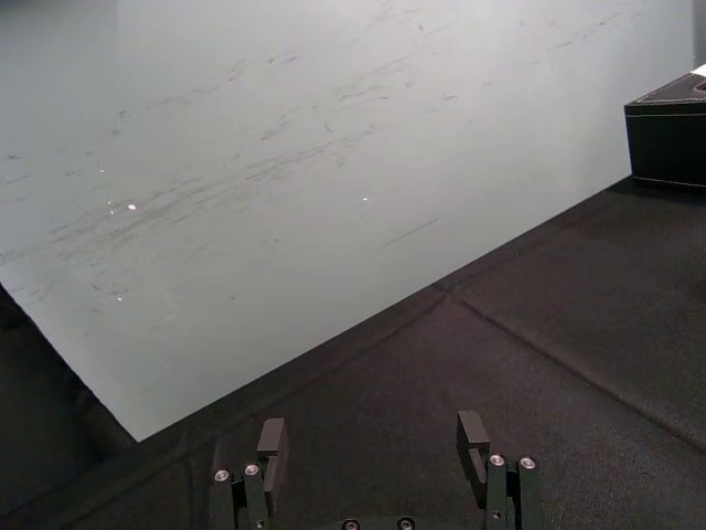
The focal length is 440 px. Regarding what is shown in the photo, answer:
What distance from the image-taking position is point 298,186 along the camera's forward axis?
67.0 centimetres

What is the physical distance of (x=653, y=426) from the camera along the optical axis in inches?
10.62

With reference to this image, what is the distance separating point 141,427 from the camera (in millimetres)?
703

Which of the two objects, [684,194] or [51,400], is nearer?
[684,194]

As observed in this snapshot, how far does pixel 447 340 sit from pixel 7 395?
57.0 centimetres

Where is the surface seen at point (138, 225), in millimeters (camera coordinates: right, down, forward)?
(-310, -56, 619)

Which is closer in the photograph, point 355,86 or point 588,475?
point 588,475

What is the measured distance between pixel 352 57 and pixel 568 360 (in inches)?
20.02

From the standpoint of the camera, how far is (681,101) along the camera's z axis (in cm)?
47.0

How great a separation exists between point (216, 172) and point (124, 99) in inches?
5.84

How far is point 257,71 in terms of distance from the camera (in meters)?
0.61

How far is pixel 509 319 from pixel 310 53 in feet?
1.49

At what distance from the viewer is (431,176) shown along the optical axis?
738mm

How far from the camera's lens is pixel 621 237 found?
0.49m

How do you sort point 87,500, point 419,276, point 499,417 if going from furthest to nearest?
1. point 419,276
2. point 87,500
3. point 499,417

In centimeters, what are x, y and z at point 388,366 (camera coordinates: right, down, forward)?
(3.5, 10.9, 47.4)

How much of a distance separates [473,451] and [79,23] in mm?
677

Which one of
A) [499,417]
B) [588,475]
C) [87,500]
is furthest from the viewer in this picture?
[87,500]

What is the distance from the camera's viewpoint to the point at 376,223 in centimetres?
73.0

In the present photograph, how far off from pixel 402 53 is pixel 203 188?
359 mm

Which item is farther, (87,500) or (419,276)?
(419,276)

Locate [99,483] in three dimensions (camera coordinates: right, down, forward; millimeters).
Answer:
(-293, 249, 494)

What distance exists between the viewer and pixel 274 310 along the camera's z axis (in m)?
0.72
